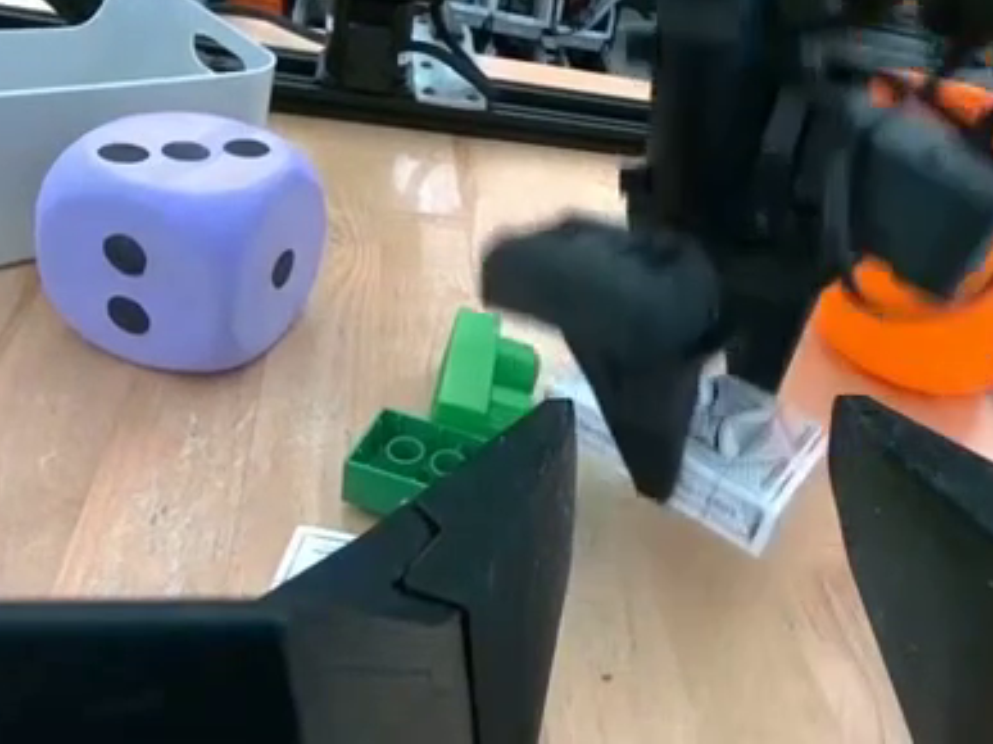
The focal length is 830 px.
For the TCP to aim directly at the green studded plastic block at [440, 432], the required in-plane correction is 7.5 centimeters left and 9.8 centimeters down.
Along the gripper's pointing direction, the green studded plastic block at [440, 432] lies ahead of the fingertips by 16.5 centimeters.
